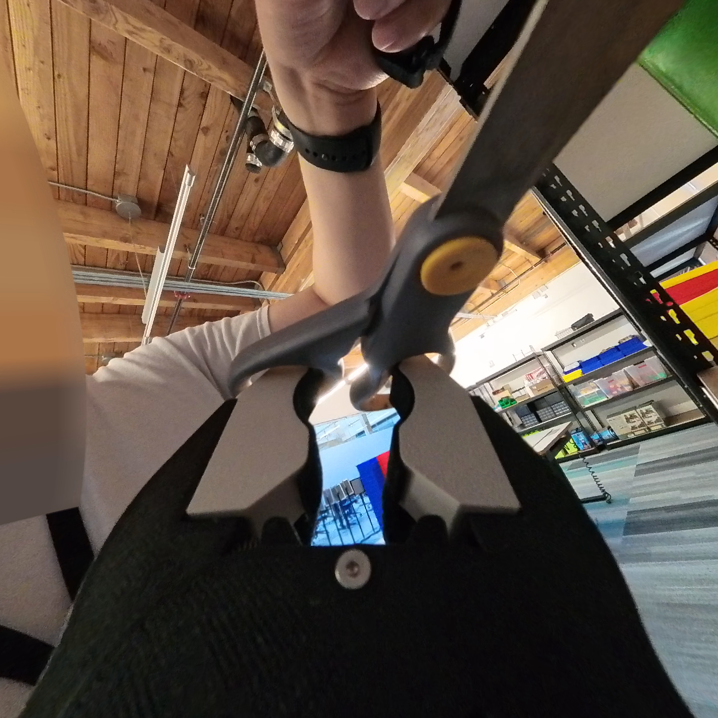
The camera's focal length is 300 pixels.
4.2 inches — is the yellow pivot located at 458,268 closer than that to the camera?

Yes.

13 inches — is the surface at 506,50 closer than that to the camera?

No.

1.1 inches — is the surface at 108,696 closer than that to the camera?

No.

